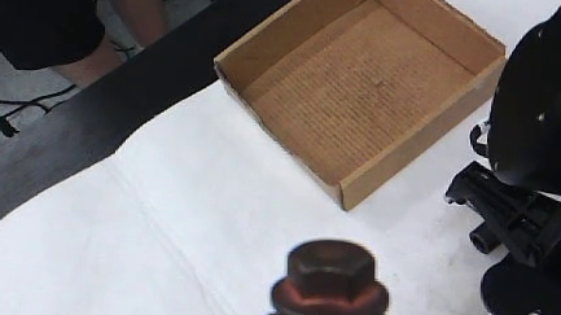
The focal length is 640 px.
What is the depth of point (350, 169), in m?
0.462
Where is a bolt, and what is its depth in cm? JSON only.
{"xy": [328, 288], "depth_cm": 10.4}
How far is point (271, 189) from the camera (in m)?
0.464
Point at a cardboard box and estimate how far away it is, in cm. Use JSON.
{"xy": [360, 68], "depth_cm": 50.7}
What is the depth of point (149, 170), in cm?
48.9
